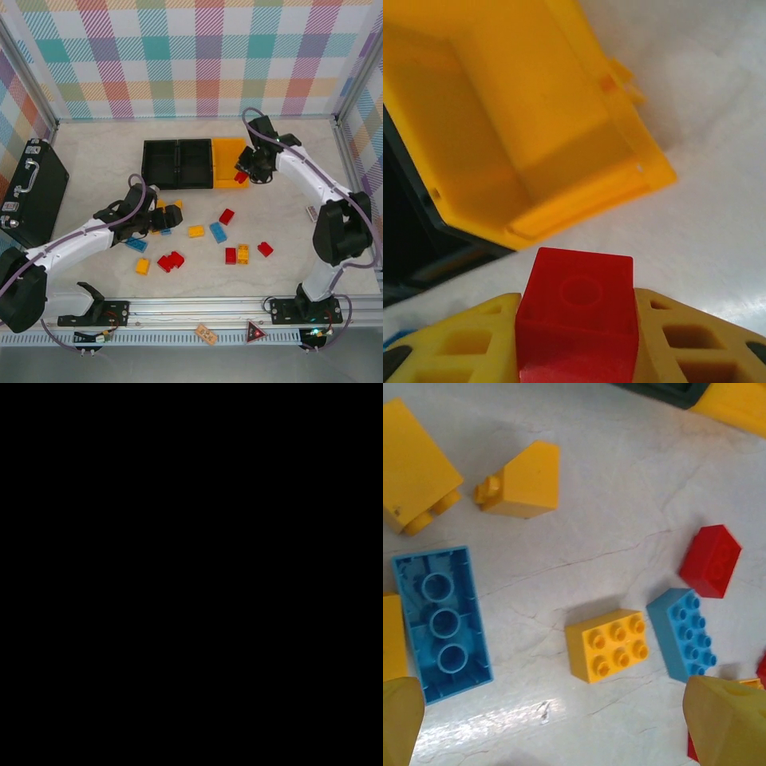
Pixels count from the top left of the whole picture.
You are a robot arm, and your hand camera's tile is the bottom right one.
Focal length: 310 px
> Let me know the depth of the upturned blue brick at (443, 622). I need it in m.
0.14 metres
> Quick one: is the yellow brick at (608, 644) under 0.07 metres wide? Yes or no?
Yes
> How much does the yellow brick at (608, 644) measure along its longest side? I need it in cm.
5 centimetres
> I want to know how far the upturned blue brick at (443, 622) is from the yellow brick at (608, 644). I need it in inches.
4 inches
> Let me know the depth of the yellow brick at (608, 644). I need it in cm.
19 centimetres
